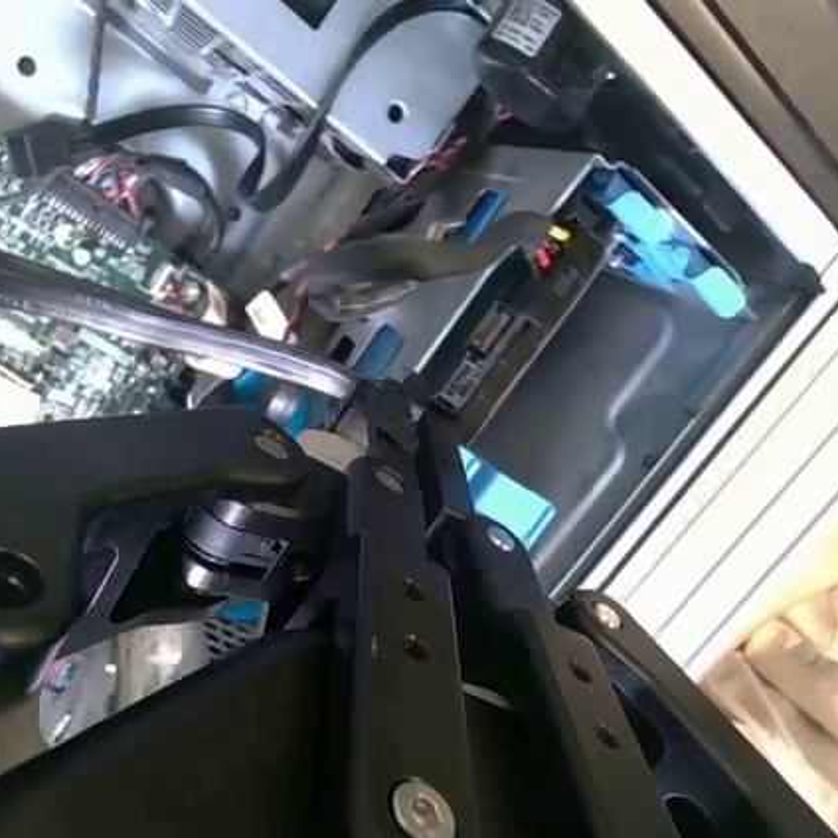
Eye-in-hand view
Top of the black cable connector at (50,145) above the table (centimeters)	4.2
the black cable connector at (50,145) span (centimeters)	2.2
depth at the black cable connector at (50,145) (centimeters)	23.9
